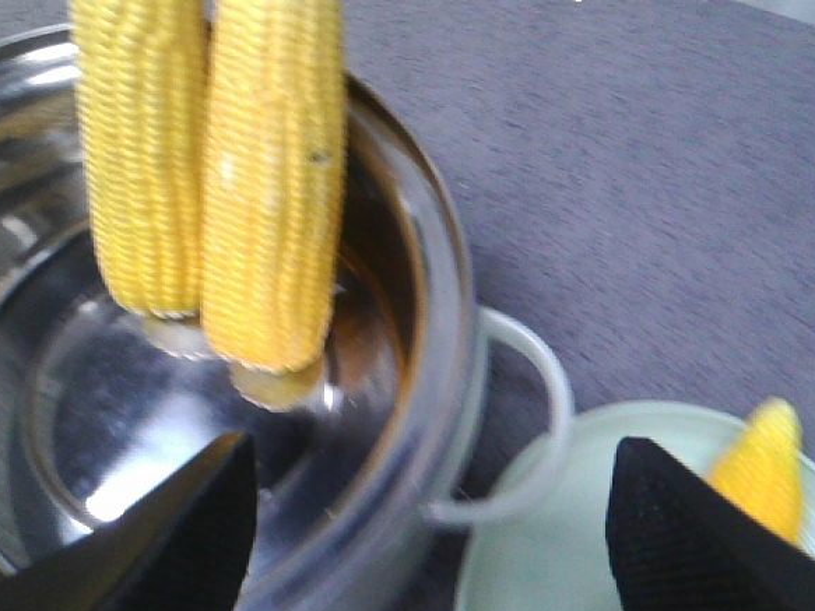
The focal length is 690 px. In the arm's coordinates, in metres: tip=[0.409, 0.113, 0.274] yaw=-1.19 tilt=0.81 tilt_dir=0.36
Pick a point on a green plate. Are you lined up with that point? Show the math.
Green plate: pixel (537, 607)
Going straight down, the gripper lands at: (418, 582)
Gap right in the image ≈ 0.053 m
Gap up in the image ≈ -0.010 m
Image right, in the arm's axes = (cos(yaw), sin(yaw)) = (cos(-1.19), sin(-1.19)) = (0.372, -0.928)
Image up, in the arm's axes = (-sin(yaw), cos(yaw)) = (0.928, 0.372)
Move = gap right × image right + gap up × image up = 0.053 × (0.372, -0.928) + (-0.010) × (0.928, 0.372) = (0.010, -0.053) m
Goal = tip + move = (0.409, 0.113) + (0.010, -0.053) = (0.419, 0.060) m
Length of the move = √(0.010² + (-0.053)²) = 0.054 m
Lined up (within 0.02 m)? 0.054 ≥ 0.02, so no
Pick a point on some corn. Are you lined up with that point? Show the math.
Corn: pixel (276, 139)
Going straight down, the gripper lands at: (418, 582)
Gap right in the image ≈ -0.055 m
Gap up in the image ≈ 0.132 m
Image right, in the arm's axes = (cos(yaw), sin(yaw)) = (cos(-1.19), sin(-1.19)) = (0.372, -0.928)
Image up, in the arm's axes = (-sin(yaw), cos(yaw)) = (0.928, 0.372)
Move = gap right × image right + gap up × image up = -0.055 × (0.372, -0.928) + 0.132 × (0.928, 0.372) = (0.102, 0.100) m
Goal = tip + move = (0.409, 0.113) + (0.102, 0.100) = (0.511, 0.213) m
Length of the move = √(0.102² + 0.100²) = 0.143 m
Lined up (within 0.02 m)? 0.143 ≥ 0.02, so no
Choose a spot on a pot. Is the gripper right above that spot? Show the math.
Pot: pixel (98, 413)
Going straight down, the gripper lands at: (418, 582)
Gap right in the image ≈ -0.144 m
Gap up in the image ≈ 0.065 m
Image right, in the arm's axes = (cos(yaw), sin(yaw)) = (cos(-1.19), sin(-1.19)) = (0.372, -0.928)
Image up, in the arm's axes = (-sin(yaw), cos(yaw)) = (0.928, 0.372)
Move = gap right × image right + gap up × image up = -0.144 × (0.372, -0.928) + 0.065 × (0.928, 0.372) = (0.007, 0.158) m
Goal = tip + move = (0.409, 0.113) + (0.007, 0.158) = (0.416, 0.271) m
Length of the move = √(0.007² + 0.158²) = 0.158 m
Lined up (within 0.02 m)? 0.158 ≥ 0.02, so no
